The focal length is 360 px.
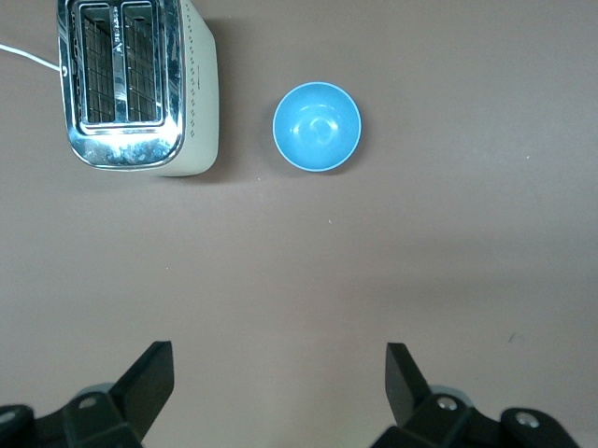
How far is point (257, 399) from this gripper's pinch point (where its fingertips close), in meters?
0.555

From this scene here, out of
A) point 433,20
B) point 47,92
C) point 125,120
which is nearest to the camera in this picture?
point 125,120

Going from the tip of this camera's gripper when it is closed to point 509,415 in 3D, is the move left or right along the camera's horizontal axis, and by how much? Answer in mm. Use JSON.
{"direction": "right", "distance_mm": 68}

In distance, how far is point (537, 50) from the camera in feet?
1.882

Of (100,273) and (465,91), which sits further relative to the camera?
(100,273)

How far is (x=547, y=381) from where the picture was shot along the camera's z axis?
2.041ft

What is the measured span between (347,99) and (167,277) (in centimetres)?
42.9

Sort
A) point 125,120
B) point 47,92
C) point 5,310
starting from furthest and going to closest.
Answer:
1. point 5,310
2. point 47,92
3. point 125,120

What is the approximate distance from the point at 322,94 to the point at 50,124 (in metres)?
0.476

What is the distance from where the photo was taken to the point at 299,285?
0.631 m

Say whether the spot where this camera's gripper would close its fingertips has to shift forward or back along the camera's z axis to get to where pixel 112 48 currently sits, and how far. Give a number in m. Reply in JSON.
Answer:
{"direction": "forward", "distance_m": 0.271}

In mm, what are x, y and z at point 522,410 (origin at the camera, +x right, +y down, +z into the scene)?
(64, 53, 104)

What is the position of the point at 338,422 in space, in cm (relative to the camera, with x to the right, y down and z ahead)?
(6.6, 35.1, 65.0)

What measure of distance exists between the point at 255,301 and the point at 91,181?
0.359 meters

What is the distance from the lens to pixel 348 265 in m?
0.623

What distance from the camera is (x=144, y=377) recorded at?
0.125 m

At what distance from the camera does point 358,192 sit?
61.2 centimetres

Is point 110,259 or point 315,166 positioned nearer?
point 315,166

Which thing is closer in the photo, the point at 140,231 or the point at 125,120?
the point at 125,120

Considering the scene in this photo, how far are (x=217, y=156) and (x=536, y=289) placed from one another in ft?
1.931

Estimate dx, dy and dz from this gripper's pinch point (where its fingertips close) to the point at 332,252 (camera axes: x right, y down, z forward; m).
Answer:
(0.062, -0.020, 0.459)

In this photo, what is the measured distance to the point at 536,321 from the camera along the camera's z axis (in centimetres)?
61.4

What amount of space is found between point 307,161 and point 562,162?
0.418 metres

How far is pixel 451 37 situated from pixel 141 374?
0.651m

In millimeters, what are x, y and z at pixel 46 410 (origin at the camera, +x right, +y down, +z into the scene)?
(-483, 345, 679)

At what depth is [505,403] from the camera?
2.066 ft

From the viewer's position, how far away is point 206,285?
64.0 centimetres
